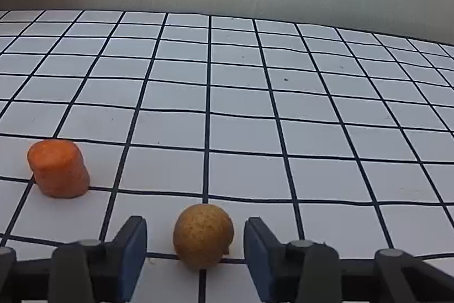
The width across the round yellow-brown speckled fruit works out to 25 mm.
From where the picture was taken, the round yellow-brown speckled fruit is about 166 mm away.
